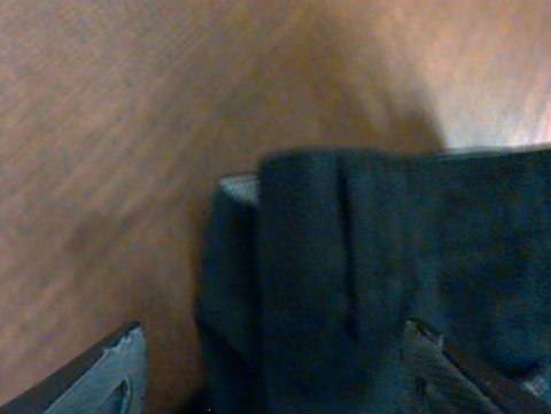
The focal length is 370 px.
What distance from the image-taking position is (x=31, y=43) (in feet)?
0.459

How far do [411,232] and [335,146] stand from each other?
0.181 feet

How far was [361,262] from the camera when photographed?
14.3 cm

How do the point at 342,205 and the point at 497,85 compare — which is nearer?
the point at 342,205

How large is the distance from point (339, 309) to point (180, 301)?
0.060 m

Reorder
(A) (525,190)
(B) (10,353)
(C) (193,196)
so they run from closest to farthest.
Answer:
(B) (10,353)
(C) (193,196)
(A) (525,190)

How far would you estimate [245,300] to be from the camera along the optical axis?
5.65 inches

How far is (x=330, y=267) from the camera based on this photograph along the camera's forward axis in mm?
139

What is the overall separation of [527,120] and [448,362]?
0.241 m

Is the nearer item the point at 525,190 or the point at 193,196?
the point at 193,196

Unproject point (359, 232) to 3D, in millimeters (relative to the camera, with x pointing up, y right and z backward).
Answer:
(-10, 33, -144)

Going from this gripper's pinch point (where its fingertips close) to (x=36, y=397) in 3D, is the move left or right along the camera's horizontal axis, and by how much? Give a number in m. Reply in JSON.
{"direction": "left", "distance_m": 0.038}

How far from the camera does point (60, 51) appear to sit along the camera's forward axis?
0.143 metres

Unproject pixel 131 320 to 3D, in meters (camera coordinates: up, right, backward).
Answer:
(-0.041, -0.052, -0.135)

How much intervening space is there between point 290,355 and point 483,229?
11.1cm

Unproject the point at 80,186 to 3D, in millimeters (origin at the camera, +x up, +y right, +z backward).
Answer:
(7, -72, -137)

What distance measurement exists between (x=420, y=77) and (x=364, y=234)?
0.124 metres

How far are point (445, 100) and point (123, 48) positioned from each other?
17.9 cm

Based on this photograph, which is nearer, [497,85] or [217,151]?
[217,151]

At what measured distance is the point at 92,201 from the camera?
13.7cm

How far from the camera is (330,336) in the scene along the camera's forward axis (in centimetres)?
13.8

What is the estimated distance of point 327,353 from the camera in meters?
0.137

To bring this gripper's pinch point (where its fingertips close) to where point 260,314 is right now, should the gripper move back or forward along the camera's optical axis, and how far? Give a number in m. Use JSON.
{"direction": "forward", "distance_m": 0.046}

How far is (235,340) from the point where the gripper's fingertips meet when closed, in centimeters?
5.0

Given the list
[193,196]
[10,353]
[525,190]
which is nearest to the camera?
[10,353]

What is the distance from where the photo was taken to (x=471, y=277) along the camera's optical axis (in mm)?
172

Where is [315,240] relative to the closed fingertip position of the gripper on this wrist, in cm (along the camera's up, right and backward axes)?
(2.1, 1.5, -4.3)
